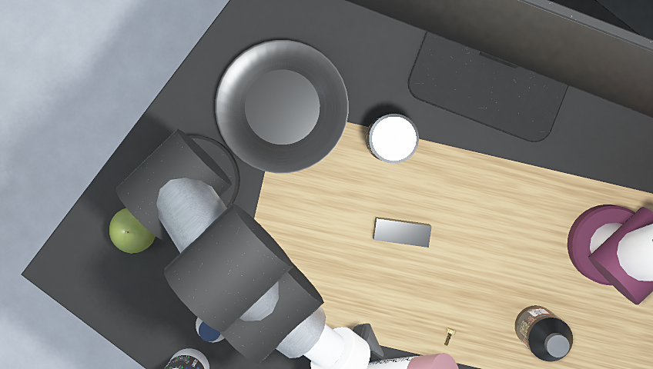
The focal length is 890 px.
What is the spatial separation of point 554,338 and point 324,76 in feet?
1.580

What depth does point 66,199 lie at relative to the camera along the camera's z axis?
1980mm

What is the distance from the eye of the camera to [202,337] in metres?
1.196

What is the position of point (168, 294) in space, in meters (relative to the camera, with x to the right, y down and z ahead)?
(-0.232, 0.161, 1.309)

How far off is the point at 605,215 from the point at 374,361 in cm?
39.4

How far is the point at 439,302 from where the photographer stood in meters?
1.309

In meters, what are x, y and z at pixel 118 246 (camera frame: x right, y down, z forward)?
(-0.292, 0.087, 1.255)

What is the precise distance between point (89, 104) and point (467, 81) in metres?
0.998

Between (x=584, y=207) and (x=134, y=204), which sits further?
(x=584, y=207)

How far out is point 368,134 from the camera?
120.7 cm

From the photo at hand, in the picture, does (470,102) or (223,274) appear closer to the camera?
(223,274)

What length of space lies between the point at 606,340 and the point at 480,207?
272mm

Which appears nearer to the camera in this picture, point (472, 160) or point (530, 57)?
point (530, 57)

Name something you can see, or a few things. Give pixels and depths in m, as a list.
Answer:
- can (392, 138): 1.175 m
- bottle (544, 333): 1.203 m

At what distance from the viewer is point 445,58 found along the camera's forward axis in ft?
4.204

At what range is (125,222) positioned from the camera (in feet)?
4.083

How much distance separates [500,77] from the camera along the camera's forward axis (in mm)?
1283

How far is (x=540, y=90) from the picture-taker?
4.212ft
